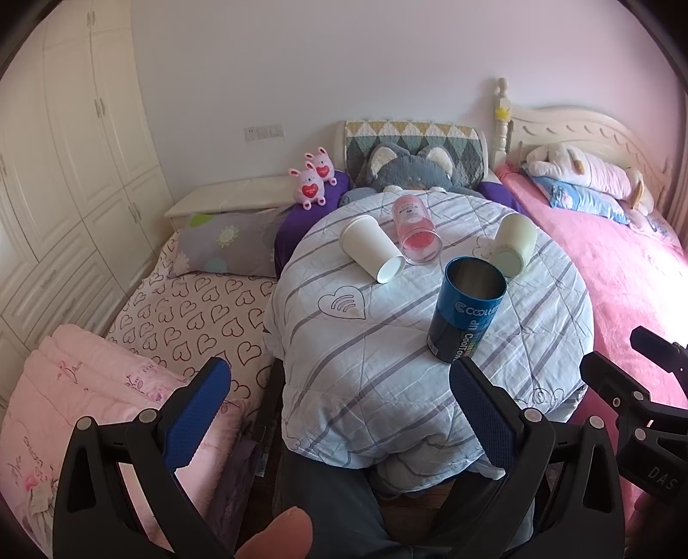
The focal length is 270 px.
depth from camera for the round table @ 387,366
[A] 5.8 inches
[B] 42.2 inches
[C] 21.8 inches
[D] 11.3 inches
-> [D]
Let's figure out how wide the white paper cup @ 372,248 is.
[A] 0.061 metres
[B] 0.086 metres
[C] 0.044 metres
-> [A]
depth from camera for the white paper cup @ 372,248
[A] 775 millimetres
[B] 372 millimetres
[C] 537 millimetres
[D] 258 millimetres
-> [B]
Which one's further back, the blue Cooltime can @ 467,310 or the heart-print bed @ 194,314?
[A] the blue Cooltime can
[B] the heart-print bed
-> [B]
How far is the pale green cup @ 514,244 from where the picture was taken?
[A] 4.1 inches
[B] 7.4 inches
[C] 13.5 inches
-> [C]
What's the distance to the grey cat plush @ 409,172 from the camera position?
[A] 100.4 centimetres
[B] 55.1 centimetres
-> [A]
